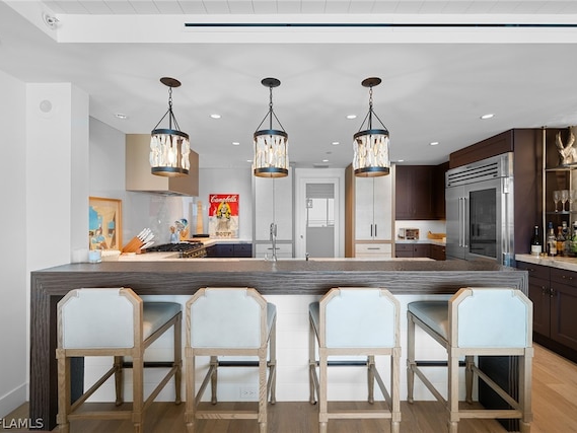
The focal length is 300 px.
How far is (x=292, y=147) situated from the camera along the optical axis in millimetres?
4312

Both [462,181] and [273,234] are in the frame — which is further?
[273,234]

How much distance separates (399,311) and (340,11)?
5.60ft

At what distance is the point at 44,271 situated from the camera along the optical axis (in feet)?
6.48

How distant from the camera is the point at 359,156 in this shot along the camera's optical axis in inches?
81.9

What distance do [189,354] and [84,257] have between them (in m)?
1.32

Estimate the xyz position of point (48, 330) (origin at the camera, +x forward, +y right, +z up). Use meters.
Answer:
(1.98, -1.53, -0.72)

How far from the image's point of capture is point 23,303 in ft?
7.53

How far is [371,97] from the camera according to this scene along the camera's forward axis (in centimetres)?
251

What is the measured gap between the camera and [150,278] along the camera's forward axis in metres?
1.94

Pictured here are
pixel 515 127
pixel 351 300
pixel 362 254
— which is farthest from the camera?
pixel 362 254

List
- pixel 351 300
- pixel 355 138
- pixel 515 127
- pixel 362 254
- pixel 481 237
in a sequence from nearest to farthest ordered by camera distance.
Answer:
pixel 351 300 < pixel 355 138 < pixel 515 127 < pixel 481 237 < pixel 362 254

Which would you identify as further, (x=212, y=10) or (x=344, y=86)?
(x=344, y=86)

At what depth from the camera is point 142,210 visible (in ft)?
13.5

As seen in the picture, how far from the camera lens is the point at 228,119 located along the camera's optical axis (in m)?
3.11

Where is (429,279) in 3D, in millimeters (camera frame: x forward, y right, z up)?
(1895, 890, -395)

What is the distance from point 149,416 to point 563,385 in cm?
316

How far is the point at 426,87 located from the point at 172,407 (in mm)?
3009

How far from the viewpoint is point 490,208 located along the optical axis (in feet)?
12.0

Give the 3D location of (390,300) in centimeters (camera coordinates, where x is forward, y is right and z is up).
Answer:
(162, 55, -45)

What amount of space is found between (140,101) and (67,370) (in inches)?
82.0

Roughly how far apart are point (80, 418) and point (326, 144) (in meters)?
3.59

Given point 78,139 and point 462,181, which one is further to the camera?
point 462,181
